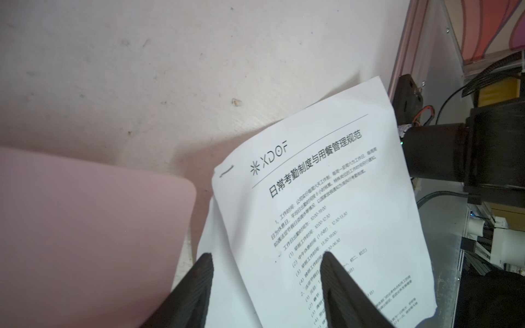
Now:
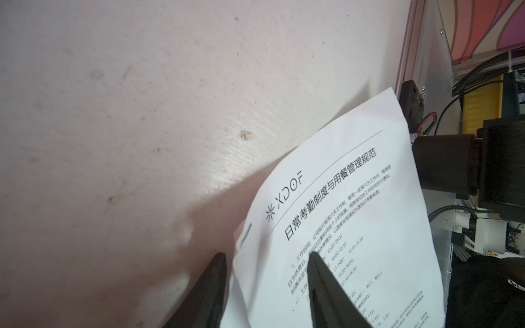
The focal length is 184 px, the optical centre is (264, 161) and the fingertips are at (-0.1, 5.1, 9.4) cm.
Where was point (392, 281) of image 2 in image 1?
[377, 258]
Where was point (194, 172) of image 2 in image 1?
[191, 124]
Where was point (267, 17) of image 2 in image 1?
[259, 9]
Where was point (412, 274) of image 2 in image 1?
[398, 256]
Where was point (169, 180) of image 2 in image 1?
[172, 127]
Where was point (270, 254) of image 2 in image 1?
[254, 205]
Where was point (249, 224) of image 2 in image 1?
[230, 166]
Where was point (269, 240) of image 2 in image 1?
[253, 192]
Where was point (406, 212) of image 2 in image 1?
[392, 196]
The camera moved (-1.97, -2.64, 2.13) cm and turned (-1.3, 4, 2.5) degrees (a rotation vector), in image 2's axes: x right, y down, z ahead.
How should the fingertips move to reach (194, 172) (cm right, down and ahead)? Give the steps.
Same point in image 1: (191, 124)
Lens distortion: small, but non-square pixels can throw off triangulation
Depth by eye ≈ 8.8 cm
Right of the camera = (x − centre x) × depth ÷ focal length = (194 − 264) × 8.8 ÷ 184 = -3.3 cm
Down from the camera = (y − centre y) × depth ÷ focal length = (172 − 161) × 8.8 ÷ 184 = 0.5 cm
From the fingertips = (right, down, depth) − fingertips = (-3.3, 0.5, 8.8) − (-0.1, 5.1, 9.4) = (-3.2, -4.6, -0.6) cm
Is that point where the fingertips would close? no
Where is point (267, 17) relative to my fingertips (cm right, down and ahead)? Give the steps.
Same point in image 1: (259, 9)
Lens distortion: small
With the camera's turn undone = (259, 9) rotated by (1.3, -4, -2.5) degrees = (239, 2)
Shift in x = 239 − 267 = -28 px
Pixels from centre = 239 − 264 = -25 px
Depth = (focal length × move right − pixels from centre × move ahead) ÷ shift = (184 × (-1.97) − (-25) × 2.13) ÷ (-28) = (-362.48 − (-53.25)) ÷ (-28) = -309.23 ÷ (-28) = 11.0 cm
Right of the camera ≈ 0.2 cm
Down from the camera ≈ -8.1 cm
From the fingertips = (right, down, depth) − fingertips = (0.2, -8.1, 11.0) − (-0.1, 5.1, 9.4) = (0.3, -13.2, 1.6) cm
Is that point where the fingertips would close? no
